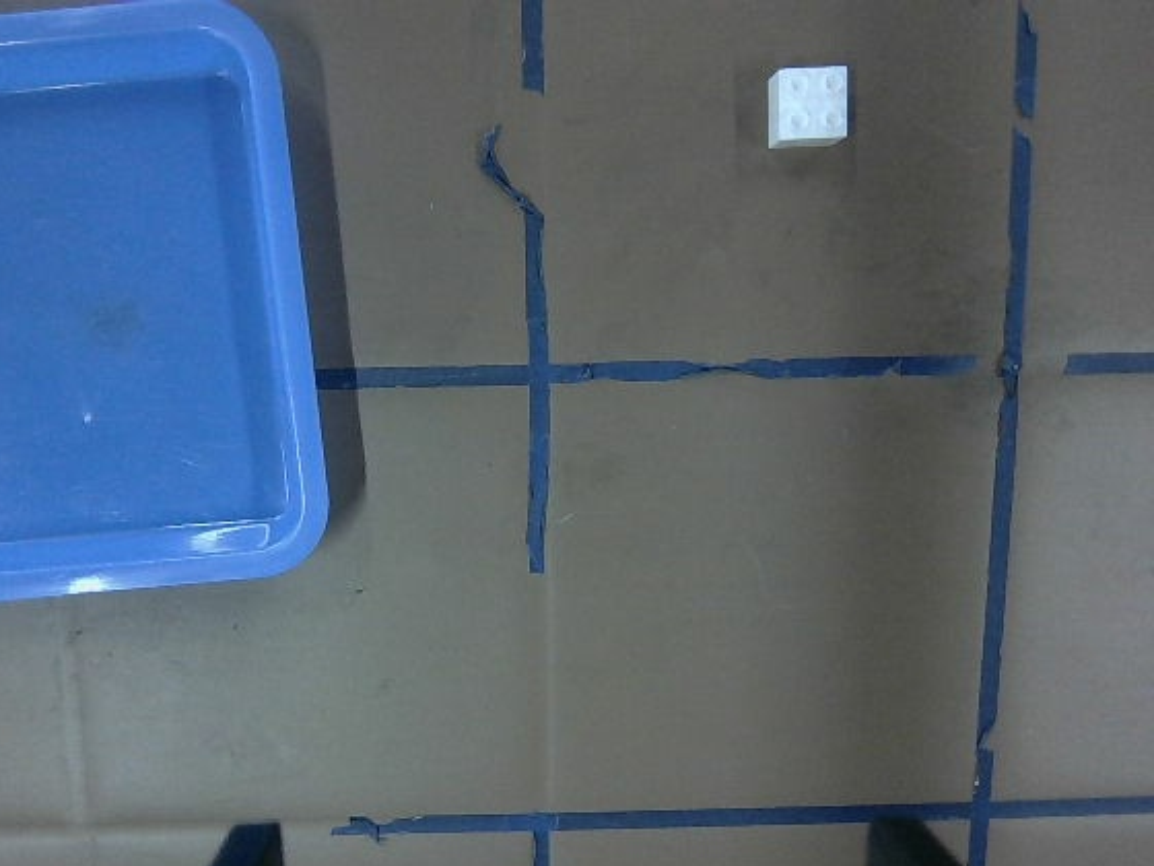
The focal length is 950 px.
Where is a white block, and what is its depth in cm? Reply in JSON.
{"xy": [808, 97], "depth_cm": 43.8}
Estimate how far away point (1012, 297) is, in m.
0.473
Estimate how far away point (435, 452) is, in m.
0.480
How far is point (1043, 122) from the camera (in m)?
0.460
